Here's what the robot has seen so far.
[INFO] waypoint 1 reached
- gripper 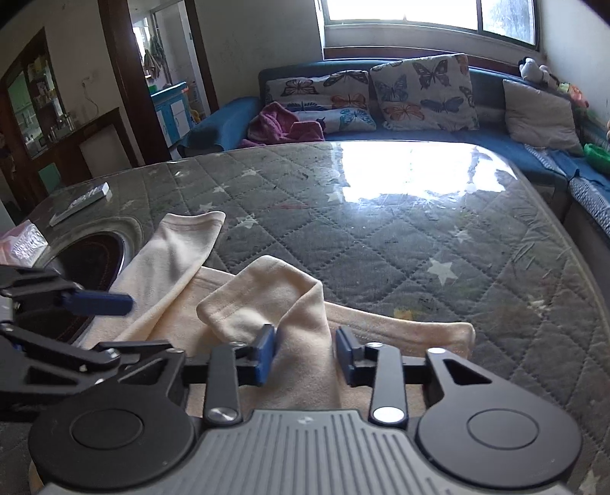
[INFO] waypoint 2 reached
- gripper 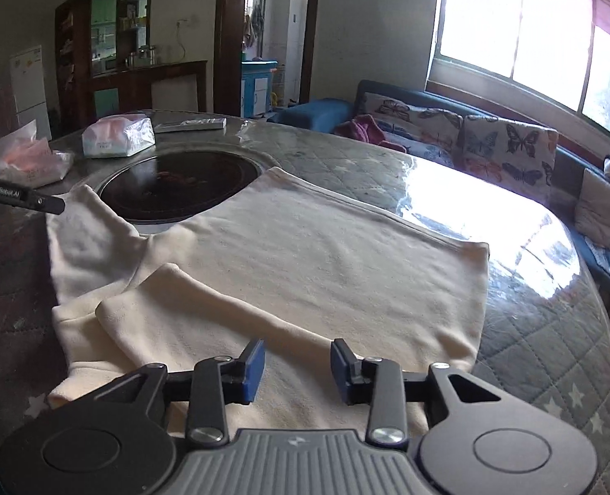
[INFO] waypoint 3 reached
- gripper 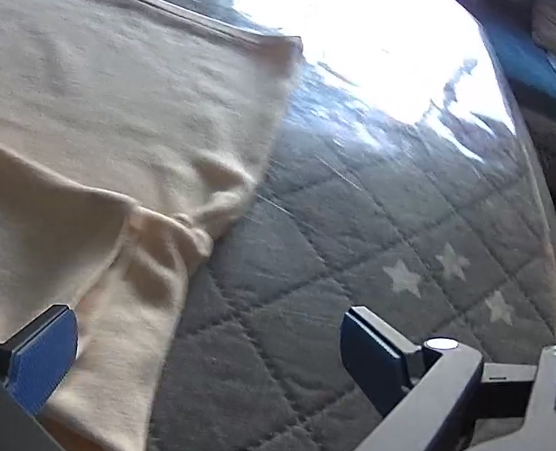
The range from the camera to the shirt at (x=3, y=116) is 256 millimetres.
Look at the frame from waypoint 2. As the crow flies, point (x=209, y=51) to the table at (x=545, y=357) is 2799 millimetres.
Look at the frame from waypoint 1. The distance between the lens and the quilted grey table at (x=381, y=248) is 244 millimetres.
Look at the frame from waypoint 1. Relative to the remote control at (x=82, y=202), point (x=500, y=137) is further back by 795 millimetres.
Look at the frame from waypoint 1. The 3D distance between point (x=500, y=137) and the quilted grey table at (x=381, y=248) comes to 1641 millimetres.
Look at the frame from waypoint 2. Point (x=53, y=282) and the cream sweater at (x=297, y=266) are 229 millimetres apart.
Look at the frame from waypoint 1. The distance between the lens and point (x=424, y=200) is 287 millimetres.
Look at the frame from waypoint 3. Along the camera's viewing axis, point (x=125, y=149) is 269 millimetres out.
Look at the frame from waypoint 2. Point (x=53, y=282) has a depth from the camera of 213 millimetres.
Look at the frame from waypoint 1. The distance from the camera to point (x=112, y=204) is 425 millimetres.
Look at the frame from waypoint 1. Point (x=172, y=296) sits 217 millimetres from the camera.
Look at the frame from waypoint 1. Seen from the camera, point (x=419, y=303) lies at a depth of 196 millimetres.
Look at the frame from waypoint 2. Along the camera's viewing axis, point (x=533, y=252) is 340 millimetres out.
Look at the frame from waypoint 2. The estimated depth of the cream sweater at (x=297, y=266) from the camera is 263 millimetres.
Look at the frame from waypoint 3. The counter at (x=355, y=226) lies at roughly 300 millimetres from the camera.
